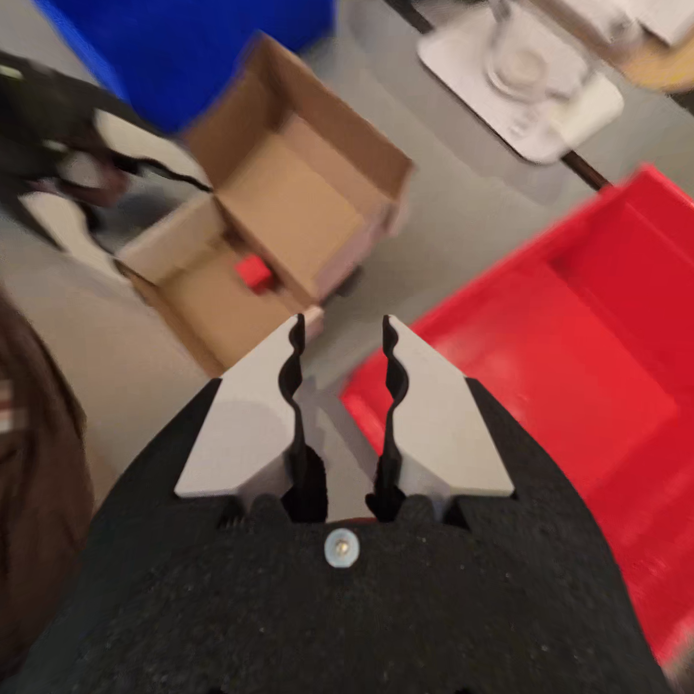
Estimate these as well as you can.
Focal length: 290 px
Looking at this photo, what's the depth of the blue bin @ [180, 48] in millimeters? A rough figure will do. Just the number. 289
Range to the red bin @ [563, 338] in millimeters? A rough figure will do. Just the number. 294
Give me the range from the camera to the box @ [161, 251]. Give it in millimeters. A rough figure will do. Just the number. 278
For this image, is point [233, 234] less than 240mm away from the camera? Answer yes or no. No.
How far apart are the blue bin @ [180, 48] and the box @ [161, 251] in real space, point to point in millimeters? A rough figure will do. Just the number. 205
